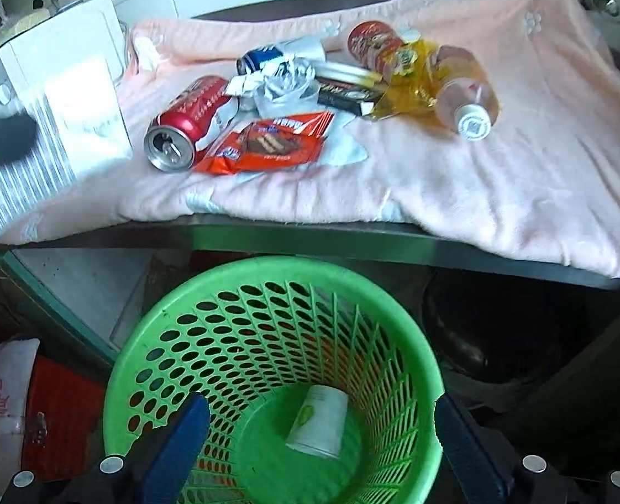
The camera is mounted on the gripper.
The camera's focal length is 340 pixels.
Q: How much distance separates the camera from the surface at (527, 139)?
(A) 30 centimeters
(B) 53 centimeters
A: A
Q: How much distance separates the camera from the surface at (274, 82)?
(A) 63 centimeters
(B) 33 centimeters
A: B
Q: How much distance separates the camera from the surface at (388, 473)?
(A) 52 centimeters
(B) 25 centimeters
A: B
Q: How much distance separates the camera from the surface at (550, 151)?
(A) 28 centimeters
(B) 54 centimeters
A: A
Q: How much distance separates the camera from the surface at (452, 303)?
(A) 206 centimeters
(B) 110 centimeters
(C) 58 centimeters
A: C
